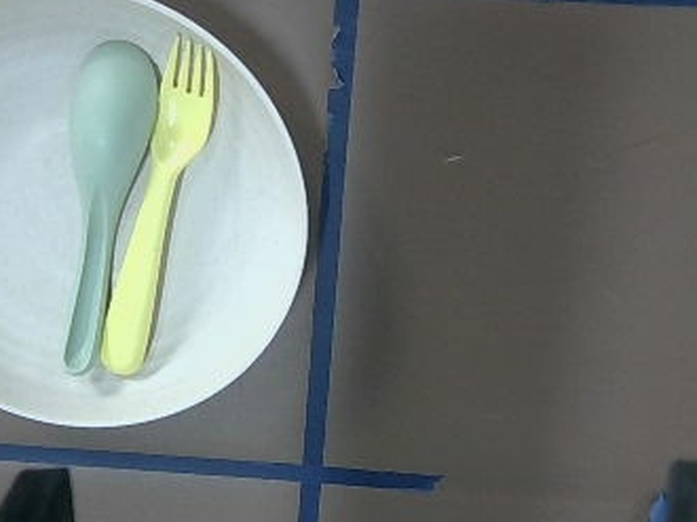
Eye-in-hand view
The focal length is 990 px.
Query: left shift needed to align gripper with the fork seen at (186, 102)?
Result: Yep.
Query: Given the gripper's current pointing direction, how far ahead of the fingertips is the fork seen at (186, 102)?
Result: About 26 cm.
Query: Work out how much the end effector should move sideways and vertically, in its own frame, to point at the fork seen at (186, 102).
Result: Left 6 cm and up 5 cm.
